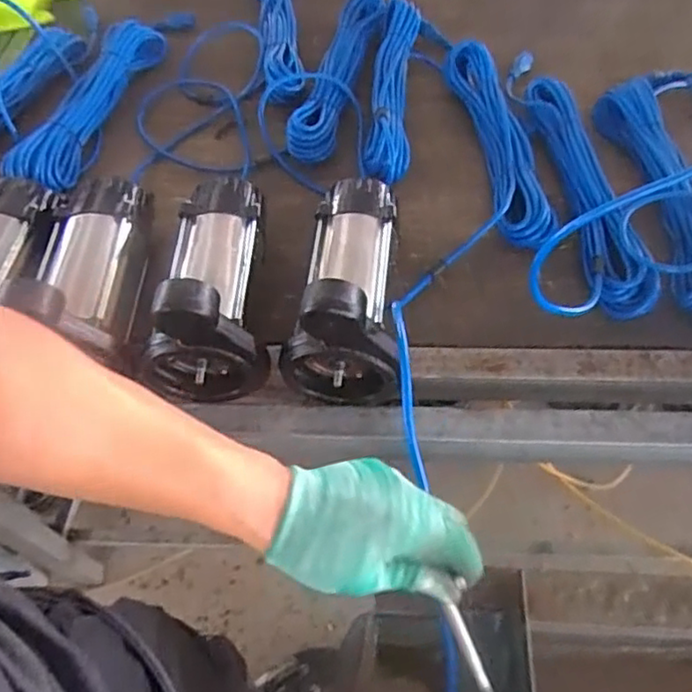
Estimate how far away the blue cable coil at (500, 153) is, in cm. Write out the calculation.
Endpoints: (463, 42), (536, 249)
True span ≈ 28.0 cm
Apparent span = √((536 − 463)² + (249 − 42)²) = 219 px
Focal length ≈ 630 px
Depth = focal length × true span / apparent span = 630 × 28.0 / 219 = 80.5 cm
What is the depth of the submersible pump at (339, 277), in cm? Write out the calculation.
Endpoints: (340, 180), (343, 405)
True span ≈ 22.9 cm
Apparent span = √((343 − 340)² + (405 − 180)²) = 225 px
Depth = focal length × true span / apparent span = 630 × 22.9 / 225 = 64.1 cm
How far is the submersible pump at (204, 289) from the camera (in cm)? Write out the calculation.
Endpoints: (209, 177), (207, 403)
True span ≈ 23.2 cm
Apparent span = √((209 − 207)² + (403 − 177)²) = 226 px
Depth = focal length × true span / apparent span = 630 × 23.2 / 226 = 64.7 cm
